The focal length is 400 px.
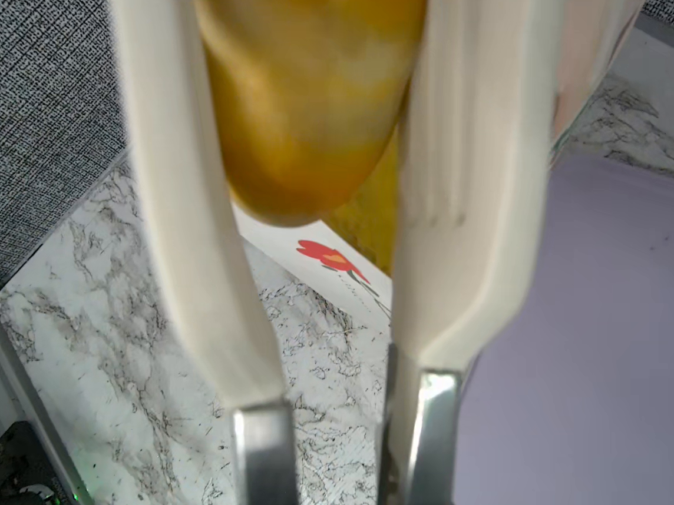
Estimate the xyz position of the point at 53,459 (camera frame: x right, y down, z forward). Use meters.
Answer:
(-0.298, 0.206, 0.423)

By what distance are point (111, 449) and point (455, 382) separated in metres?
0.471

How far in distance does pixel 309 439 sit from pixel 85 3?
1.640ft

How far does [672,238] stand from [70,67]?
64.6 cm

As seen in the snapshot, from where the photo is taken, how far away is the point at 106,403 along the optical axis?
0.432 metres

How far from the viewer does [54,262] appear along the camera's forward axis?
19.84 inches

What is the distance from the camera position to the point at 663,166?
0.346 metres

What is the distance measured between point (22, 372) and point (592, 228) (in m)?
0.628

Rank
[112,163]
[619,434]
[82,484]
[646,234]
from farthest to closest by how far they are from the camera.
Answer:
[112,163] → [82,484] → [646,234] → [619,434]

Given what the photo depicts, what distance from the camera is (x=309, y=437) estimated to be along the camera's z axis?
1.199ft

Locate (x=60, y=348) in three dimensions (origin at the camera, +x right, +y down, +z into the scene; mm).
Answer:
(-319, 105, 467)

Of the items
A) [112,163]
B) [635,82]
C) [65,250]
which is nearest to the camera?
[635,82]

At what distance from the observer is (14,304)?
0.503 metres

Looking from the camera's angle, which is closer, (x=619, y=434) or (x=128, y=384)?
(x=619, y=434)

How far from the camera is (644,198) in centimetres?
34.0

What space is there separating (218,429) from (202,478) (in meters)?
0.044

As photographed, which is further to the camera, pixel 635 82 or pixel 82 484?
pixel 82 484

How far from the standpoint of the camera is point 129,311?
1.494ft

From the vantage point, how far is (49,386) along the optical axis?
457 millimetres

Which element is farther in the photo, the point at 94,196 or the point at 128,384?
the point at 94,196

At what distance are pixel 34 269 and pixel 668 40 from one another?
0.747 metres

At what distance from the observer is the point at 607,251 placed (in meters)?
0.336

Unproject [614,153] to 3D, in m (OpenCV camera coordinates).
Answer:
(0.258, -0.086, 0.361)
